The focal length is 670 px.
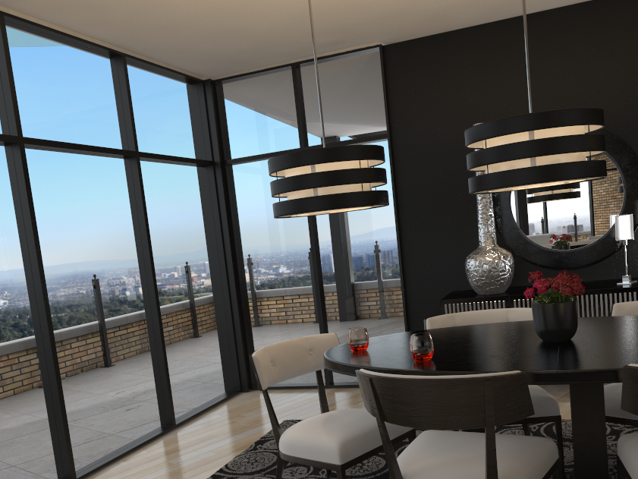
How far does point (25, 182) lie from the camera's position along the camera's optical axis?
3.82 meters

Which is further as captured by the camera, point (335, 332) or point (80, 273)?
point (335, 332)

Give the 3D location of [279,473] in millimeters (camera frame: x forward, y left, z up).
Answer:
(3151, 191, -1134)

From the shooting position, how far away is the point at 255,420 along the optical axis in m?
4.88

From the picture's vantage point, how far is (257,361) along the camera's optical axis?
10.0ft

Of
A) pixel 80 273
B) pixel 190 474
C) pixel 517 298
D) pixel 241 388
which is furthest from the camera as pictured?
pixel 241 388

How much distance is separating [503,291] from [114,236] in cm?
277

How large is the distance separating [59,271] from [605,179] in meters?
3.80

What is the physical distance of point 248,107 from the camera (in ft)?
19.3

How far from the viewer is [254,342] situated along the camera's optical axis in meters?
5.97

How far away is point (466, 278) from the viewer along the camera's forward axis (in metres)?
5.33

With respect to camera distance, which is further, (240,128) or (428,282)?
(240,128)

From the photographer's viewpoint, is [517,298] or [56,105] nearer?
[56,105]

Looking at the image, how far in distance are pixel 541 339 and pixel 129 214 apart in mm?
3044

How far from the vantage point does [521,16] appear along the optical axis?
16.9 ft

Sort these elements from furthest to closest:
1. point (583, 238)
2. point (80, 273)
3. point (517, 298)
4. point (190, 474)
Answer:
point (583, 238), point (517, 298), point (80, 273), point (190, 474)

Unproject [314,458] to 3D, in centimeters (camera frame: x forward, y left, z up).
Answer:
(286, 2, -96)

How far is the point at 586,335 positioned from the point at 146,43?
345 cm

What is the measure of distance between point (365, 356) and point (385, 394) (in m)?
0.57

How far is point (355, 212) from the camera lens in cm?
561

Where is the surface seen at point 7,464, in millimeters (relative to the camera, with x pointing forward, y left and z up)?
(3470, 1692, -1215)

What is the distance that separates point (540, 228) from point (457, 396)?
127 inches

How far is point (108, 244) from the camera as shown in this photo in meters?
4.51
